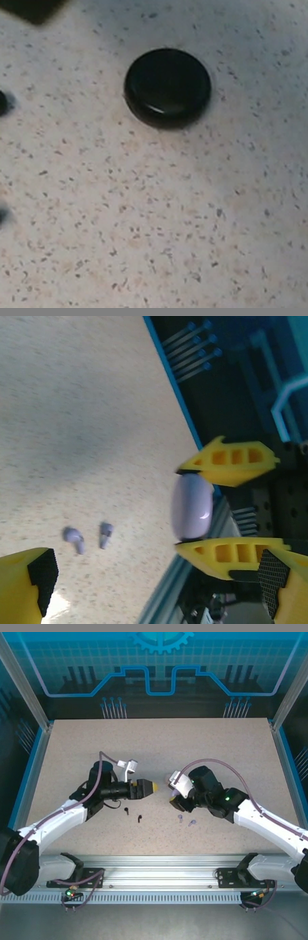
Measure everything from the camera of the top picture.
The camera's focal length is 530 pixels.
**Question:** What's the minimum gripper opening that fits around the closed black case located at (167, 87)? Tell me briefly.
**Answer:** I'd say 4.8 cm.

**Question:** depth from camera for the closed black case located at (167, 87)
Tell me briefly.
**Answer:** It's about 29.1 cm away.

